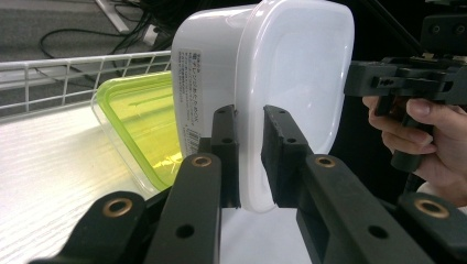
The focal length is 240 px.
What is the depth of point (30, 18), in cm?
121.0
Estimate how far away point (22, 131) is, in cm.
17.8
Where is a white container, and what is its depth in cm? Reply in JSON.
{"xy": [261, 54], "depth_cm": 10.7}
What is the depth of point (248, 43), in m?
0.11
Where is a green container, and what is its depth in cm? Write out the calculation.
Position in the image: (133, 99)
Opposite edges: (130, 77), (145, 188)
Size in pixels = √((145 - 130)² + (188 - 77)²) = 112 px
Actual size ≈ 9.4 cm
Distance from the camera = focal length × actual size / size in pixels = 240 × 9.4 / 112 = 20.1 cm
